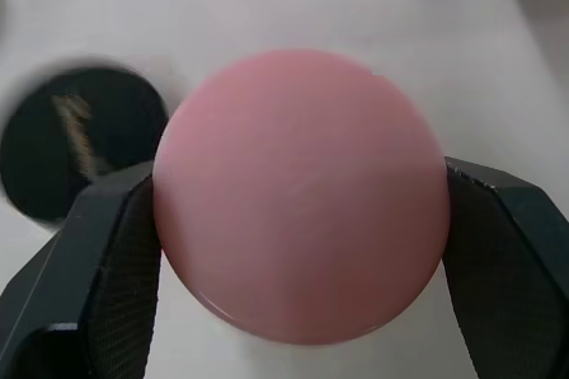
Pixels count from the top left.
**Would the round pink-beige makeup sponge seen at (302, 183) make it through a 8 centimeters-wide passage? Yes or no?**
Yes.

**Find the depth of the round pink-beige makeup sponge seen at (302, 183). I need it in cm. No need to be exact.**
Close to 8 centimeters.

